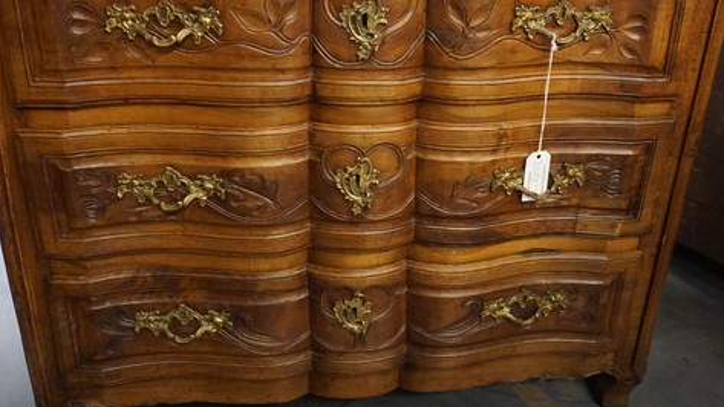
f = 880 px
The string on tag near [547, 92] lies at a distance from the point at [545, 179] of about fifteen centimetres.
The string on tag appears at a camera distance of one hundred thirty-six centimetres.
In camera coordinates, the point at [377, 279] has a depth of one hundred forty-three centimetres.
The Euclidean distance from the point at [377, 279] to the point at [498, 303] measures twenty-two centimetres.
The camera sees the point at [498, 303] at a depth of one hundred forty-nine centimetres.
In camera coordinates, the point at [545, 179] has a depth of one hundred forty-one centimetres.
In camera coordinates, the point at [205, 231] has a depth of one hundred thirty-eight centimetres.
